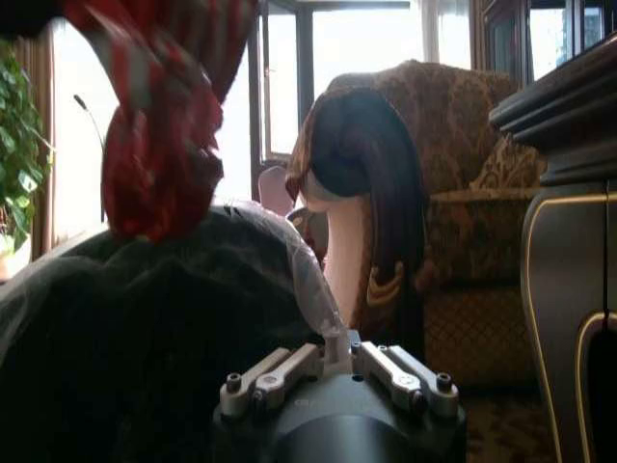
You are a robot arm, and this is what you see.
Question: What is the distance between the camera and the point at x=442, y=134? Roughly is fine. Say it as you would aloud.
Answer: One hundred forty-one centimetres

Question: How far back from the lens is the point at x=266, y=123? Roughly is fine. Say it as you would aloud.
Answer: Three hundred nineteen centimetres

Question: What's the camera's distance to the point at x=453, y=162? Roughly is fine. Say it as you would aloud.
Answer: One hundred thirty-nine centimetres

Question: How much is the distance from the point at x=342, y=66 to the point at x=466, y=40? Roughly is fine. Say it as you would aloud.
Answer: One hundred thirty-one centimetres

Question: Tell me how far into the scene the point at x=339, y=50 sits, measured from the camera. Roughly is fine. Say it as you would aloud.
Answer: Three hundred forty-nine centimetres

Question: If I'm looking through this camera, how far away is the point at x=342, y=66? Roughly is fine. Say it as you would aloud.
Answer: Three hundred forty-three centimetres

